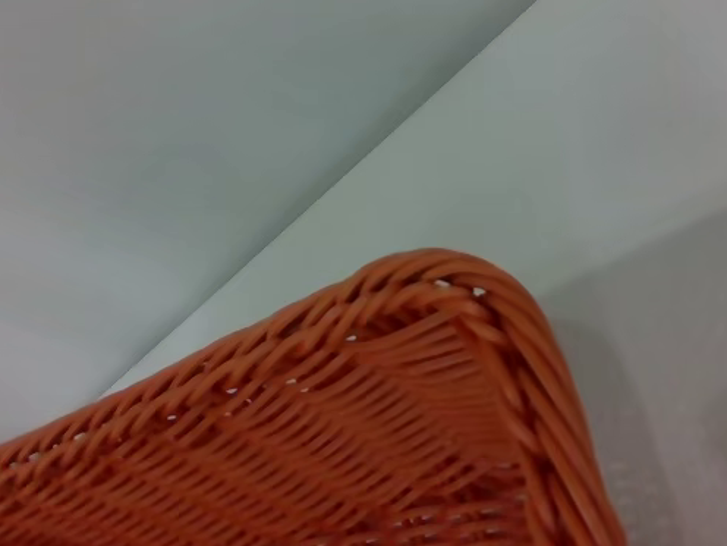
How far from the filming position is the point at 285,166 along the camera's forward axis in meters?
0.475

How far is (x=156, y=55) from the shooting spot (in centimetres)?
40.2

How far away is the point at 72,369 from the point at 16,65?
298 mm

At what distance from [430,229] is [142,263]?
0.216 meters

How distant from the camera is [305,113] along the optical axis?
1.449 ft

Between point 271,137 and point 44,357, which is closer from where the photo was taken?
point 271,137

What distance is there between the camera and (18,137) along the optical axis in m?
0.441

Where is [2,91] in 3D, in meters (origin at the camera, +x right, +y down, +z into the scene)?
(-0.167, -0.084, 0.415)

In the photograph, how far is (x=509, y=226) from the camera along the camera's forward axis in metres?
0.355

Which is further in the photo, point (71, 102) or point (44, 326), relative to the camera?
point (44, 326)

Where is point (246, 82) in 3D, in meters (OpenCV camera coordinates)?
(-0.055, -0.090, 0.421)

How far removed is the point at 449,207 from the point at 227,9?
129mm

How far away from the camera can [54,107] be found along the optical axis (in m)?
0.426

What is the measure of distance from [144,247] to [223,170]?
86 millimetres

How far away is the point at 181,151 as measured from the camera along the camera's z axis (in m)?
0.458

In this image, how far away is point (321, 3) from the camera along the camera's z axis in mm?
383

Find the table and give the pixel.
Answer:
(601,115)
